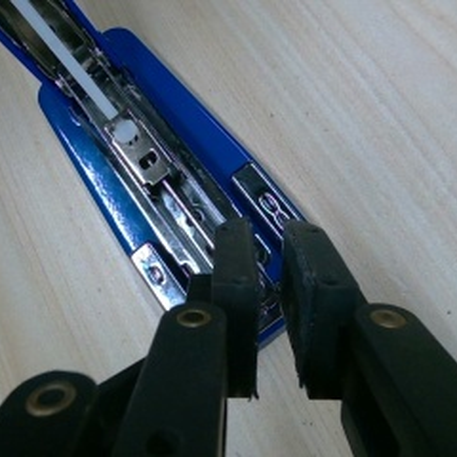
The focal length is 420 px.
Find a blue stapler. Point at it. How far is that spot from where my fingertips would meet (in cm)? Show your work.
Where the fingertips would meet: pixel (262, 252), depth: about 11.2 cm
Blue stapler: pixel (172, 176), depth: about 13.8 cm
Ahead = object depth - fingertip depth = 13.8 - 11.2 = 2.6 cm
Right of the fingertips: about -2.8 cm
Down from the fingertips: about -2.4 cm
Total distance = sqrt(ahead^2 + right^2 + down^2) = sqrt(2.6^2 + (-2.8)^2 + (-2.4)^2) = 4.5 cm
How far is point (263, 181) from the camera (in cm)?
14.1
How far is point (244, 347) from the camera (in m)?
0.072
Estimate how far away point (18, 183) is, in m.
0.172
